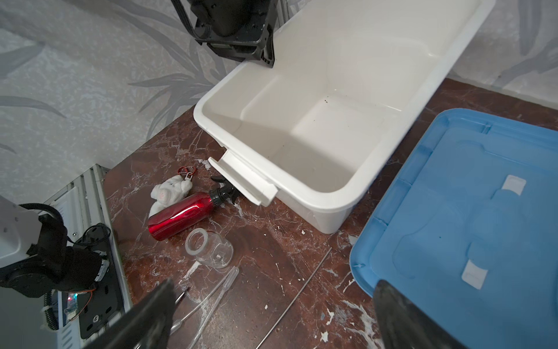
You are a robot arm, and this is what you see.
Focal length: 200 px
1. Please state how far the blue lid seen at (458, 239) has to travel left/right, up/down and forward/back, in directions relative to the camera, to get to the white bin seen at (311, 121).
16.0 centimeters to the left, then 18.8 centimeters up, then 17.0 centimeters forward
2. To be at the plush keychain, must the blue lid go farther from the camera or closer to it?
Farther
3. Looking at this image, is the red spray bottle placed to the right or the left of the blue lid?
Left
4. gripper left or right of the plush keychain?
Right
